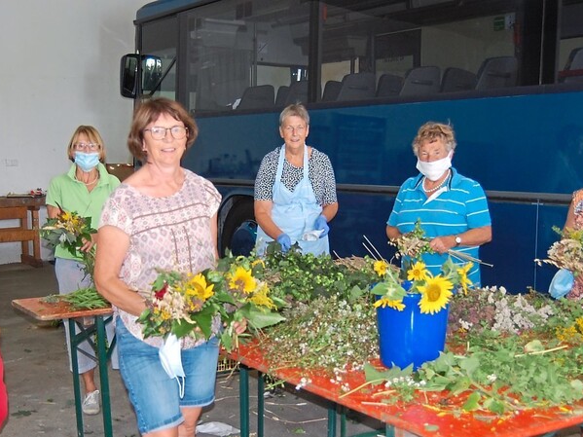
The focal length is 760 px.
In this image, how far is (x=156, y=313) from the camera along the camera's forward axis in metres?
2.50

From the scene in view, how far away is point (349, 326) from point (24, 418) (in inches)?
120

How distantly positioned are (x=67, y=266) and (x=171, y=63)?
3937 millimetres

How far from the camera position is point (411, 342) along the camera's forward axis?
8.40ft

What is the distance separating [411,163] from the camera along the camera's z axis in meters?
5.71

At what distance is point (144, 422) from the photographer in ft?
9.10

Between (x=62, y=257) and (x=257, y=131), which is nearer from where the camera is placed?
(x=62, y=257)

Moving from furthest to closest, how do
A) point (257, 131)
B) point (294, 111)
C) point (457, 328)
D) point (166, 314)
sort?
point (257, 131), point (294, 111), point (457, 328), point (166, 314)

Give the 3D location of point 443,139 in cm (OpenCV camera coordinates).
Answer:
(82, -43, 415)

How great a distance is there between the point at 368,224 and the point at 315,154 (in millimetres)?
1270

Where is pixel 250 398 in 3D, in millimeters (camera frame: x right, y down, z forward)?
(-295, 1298, 5450)

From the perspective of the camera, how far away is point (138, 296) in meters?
2.69

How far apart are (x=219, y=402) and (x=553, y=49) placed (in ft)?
10.6

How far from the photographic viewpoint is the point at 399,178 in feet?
19.0

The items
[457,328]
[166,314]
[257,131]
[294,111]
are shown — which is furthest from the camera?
[257,131]

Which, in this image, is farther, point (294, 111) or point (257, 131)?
point (257, 131)

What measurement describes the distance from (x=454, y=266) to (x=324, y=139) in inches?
151

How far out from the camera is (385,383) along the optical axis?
8.27ft

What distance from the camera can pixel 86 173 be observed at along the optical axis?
497cm

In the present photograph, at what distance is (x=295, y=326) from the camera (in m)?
3.06

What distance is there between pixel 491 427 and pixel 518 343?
80 centimetres

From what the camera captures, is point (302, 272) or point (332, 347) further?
point (302, 272)

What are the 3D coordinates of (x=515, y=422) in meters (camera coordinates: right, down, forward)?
(0.65, 0.59, 2.22)
